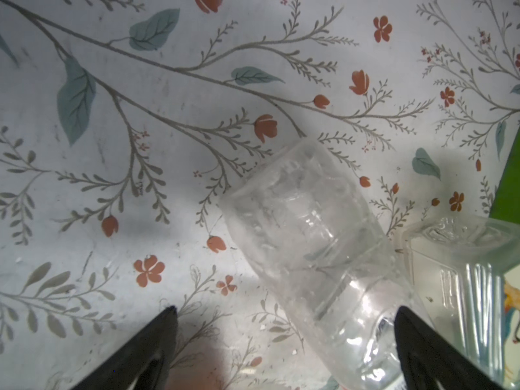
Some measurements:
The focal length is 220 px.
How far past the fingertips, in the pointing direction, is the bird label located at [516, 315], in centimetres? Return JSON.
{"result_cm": 1.9}
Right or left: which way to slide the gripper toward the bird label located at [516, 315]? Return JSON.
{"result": "right"}
